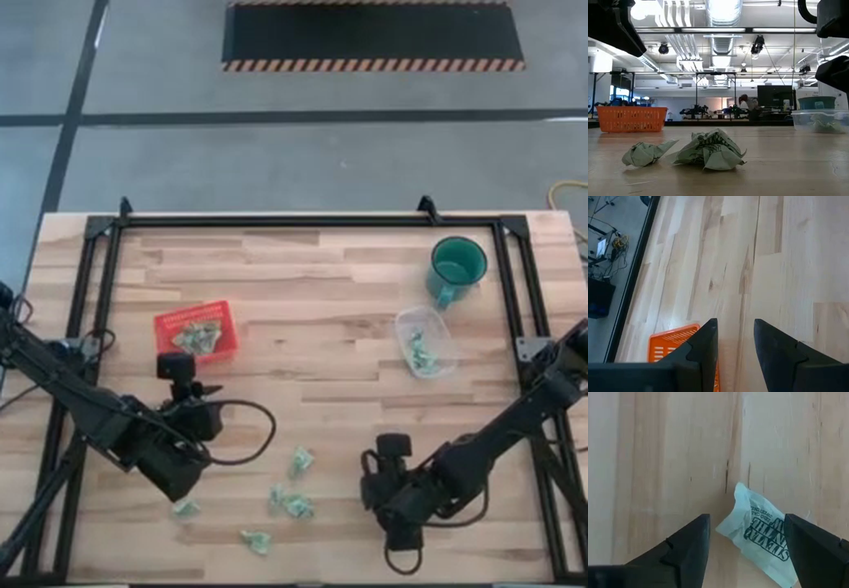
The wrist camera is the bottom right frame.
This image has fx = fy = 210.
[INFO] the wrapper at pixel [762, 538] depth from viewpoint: 11 centimeters
